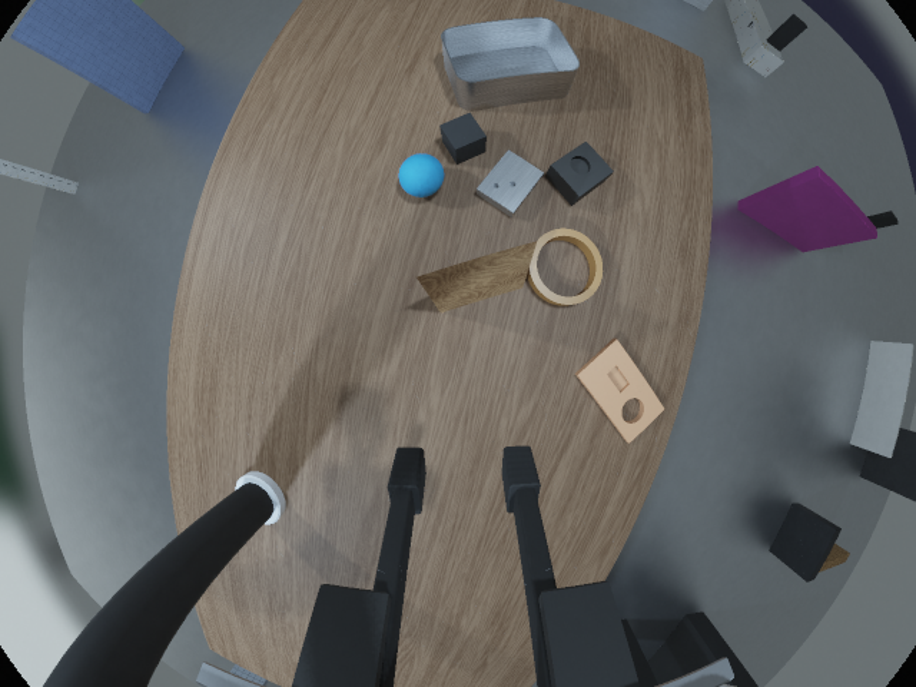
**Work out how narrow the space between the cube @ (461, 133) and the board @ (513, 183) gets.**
3 cm

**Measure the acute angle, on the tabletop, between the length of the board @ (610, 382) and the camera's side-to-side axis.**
49 deg

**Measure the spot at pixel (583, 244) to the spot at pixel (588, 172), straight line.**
9 cm

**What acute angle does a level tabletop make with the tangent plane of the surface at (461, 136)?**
1 deg

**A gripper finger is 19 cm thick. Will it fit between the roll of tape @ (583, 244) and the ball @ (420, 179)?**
nope

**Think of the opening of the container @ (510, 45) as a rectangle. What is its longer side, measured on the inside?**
17 cm

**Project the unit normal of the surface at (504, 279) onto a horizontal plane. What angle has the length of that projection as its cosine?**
11 deg

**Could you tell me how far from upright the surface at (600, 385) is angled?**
90 deg

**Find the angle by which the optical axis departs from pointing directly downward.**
4 deg

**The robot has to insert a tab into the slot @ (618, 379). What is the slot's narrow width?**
2 cm

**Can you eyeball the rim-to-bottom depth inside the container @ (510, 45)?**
7 cm

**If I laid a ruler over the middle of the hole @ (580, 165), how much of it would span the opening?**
3 cm

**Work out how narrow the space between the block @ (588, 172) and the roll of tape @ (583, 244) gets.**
4 cm

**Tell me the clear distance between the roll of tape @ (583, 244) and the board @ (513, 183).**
4 cm

